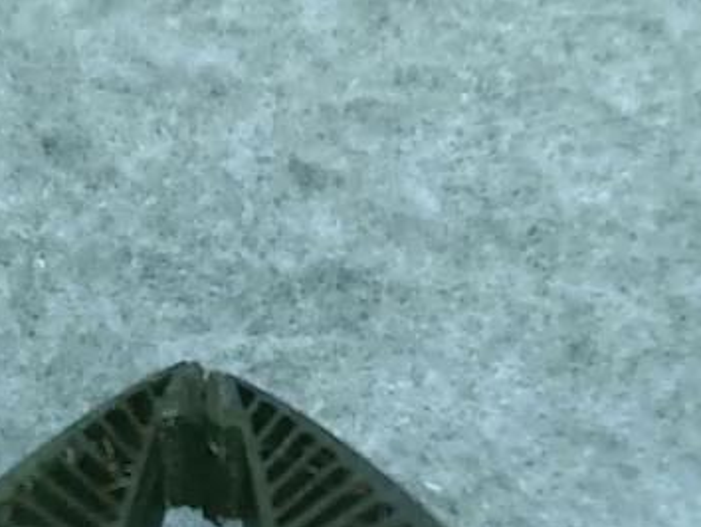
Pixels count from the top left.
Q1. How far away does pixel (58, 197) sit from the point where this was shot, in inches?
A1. 5.4 in

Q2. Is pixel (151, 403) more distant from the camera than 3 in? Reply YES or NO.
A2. YES

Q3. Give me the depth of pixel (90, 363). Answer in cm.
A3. 13.5 cm

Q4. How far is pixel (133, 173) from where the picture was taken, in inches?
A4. 5.5 in

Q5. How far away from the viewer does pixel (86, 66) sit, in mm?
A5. 140 mm

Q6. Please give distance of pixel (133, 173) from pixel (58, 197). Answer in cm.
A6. 1.3 cm

